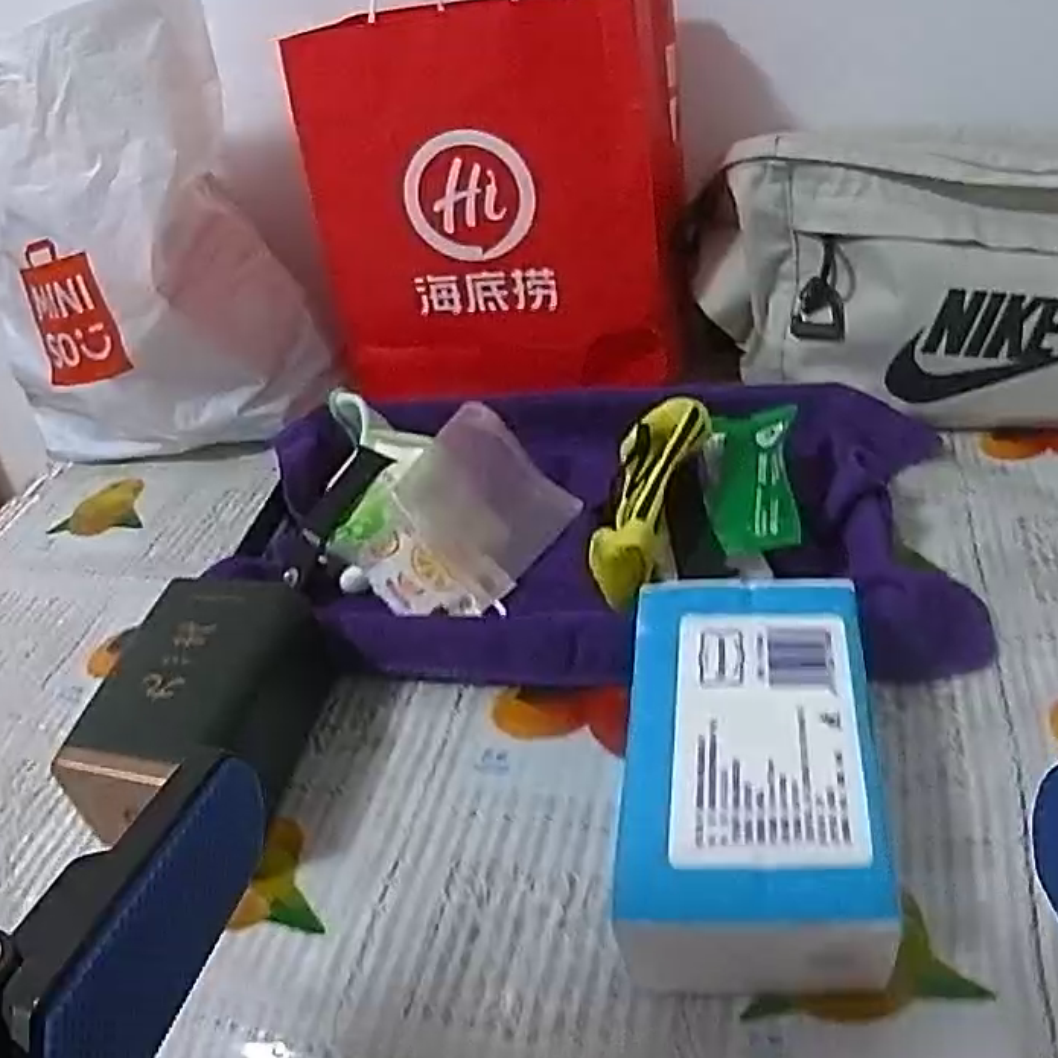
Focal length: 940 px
If a gradient fades the image to black at its top edge, which of the green snack packet seen at 761,486 or the blue tissue pack seen at 761,783 would be dimmed more?
Answer:
the green snack packet
Would the blue tissue pack seen at 761,783 have a bigger row number than the green snack packet seen at 761,486 in an image array where row 0 is the top?
Answer:
yes
Which way should the blue tissue pack seen at 761,783 slide to reach the farther side edge of the photo, left or right?
Answer:
left
